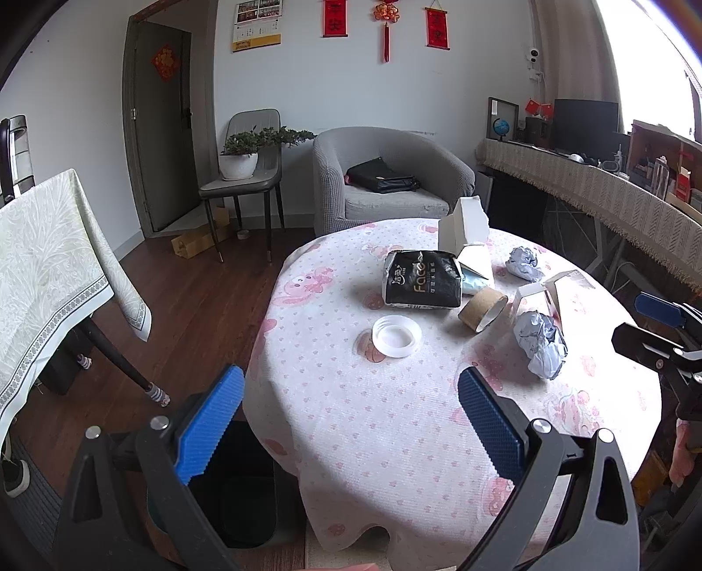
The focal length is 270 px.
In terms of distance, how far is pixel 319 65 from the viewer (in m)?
1.180

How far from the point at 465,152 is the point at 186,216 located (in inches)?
96.01

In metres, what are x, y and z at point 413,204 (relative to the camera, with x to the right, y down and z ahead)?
(0.277, -0.371, 1.093)

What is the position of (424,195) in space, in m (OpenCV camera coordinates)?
(0.362, -0.456, 1.193)

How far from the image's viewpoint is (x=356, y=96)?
4.271ft

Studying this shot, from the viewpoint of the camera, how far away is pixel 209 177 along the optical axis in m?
2.390

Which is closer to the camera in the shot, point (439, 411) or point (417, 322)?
point (439, 411)

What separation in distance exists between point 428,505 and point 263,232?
1830 mm

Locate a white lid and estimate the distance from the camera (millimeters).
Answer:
(397, 337), 216 millimeters

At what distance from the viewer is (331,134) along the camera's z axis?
4.123 ft

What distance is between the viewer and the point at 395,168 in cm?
140.5

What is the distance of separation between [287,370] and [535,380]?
201mm

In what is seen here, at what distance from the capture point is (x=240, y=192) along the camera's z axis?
3.907 feet

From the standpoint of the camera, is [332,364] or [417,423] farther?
[332,364]

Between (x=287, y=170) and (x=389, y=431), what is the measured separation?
1683 mm

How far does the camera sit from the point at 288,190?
162.9cm

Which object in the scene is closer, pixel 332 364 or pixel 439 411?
pixel 439 411

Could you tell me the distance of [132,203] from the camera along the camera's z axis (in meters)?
1.595

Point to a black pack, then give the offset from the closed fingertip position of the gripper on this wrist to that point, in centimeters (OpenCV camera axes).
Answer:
(423,285), offset (6.9, -4.0, 11.0)
